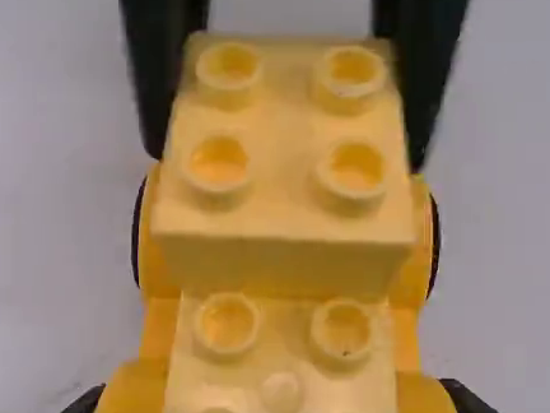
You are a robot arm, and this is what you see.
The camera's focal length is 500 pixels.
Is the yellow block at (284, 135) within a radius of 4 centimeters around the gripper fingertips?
No
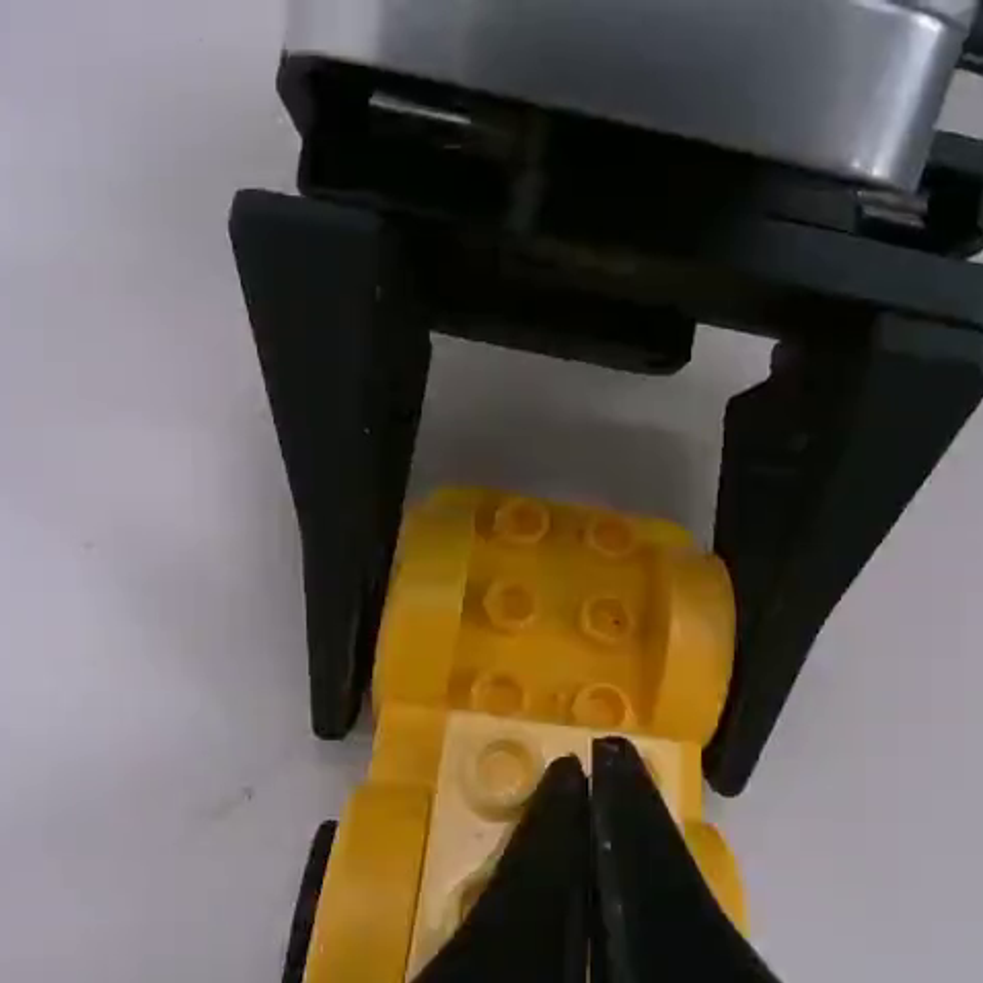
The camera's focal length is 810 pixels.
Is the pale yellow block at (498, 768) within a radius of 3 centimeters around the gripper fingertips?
Yes
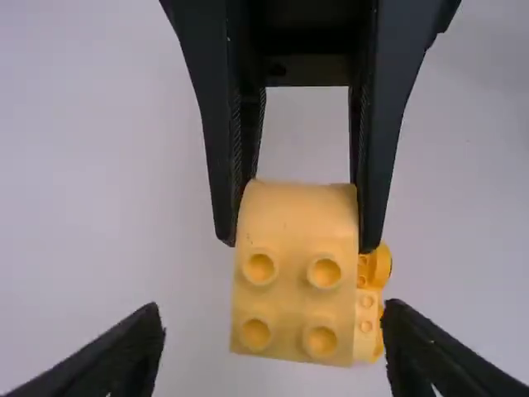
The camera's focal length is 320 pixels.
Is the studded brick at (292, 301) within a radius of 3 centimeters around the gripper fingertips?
Yes
